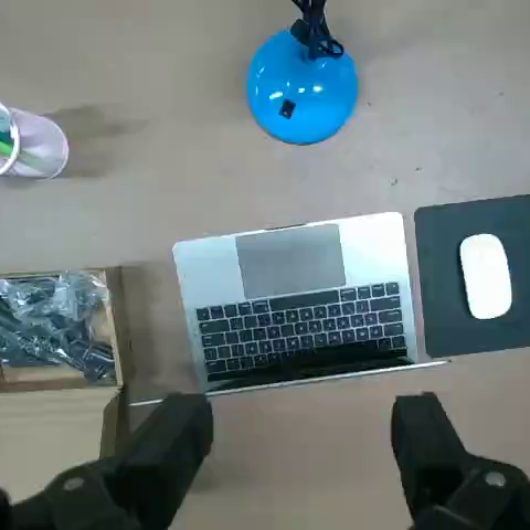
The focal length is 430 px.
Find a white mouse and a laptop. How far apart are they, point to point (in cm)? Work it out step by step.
White mouse: pixel (483, 254), depth ≈ 55.0 cm
Laptop: pixel (303, 303), depth ≈ 57.5 cm
Difference in the image plane ≈ 24.2 cm
Depth difference = 57.5 - 55.0 = 2.5 cm
Straight-line distance = √(difference in the image plane² + depth difference²) = √(24.2² + 2.5²) = 24.3 cm
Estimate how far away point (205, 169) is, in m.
0.556
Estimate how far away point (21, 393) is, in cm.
55.7
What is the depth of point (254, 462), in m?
0.612
